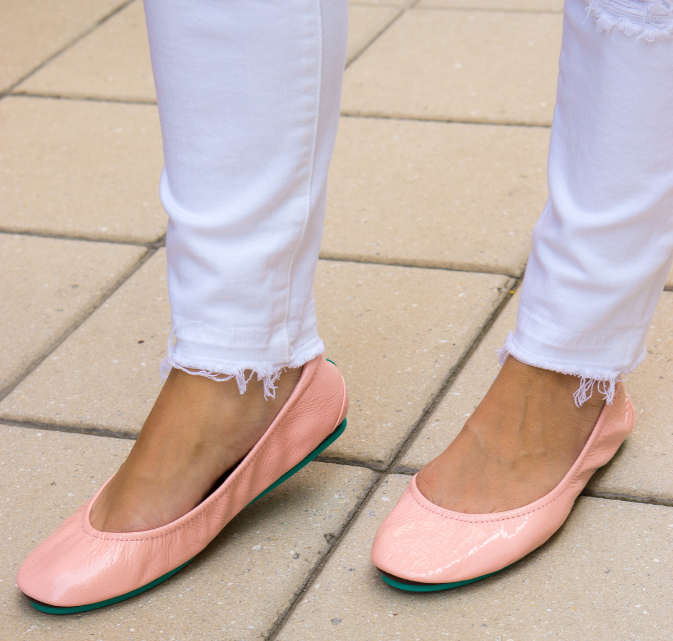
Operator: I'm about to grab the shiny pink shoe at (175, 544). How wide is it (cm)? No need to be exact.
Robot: 7 cm.
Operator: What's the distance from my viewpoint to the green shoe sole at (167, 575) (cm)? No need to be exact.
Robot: 79 cm.
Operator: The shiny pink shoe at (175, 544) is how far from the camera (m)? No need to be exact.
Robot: 0.79 m.
